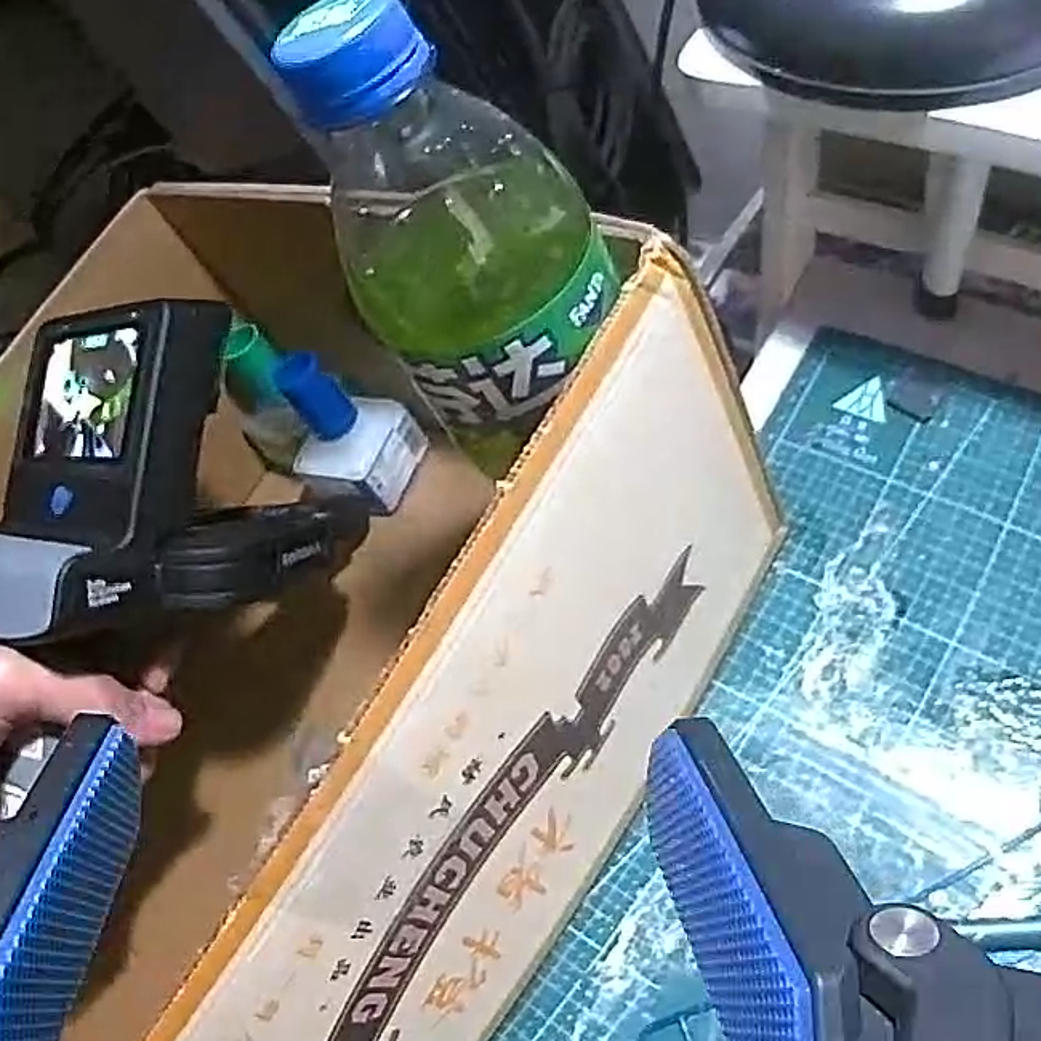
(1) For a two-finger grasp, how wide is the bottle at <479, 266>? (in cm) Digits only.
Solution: 5.5
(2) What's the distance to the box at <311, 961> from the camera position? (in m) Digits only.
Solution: 0.216
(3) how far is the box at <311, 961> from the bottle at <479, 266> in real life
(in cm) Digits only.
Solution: 16.7
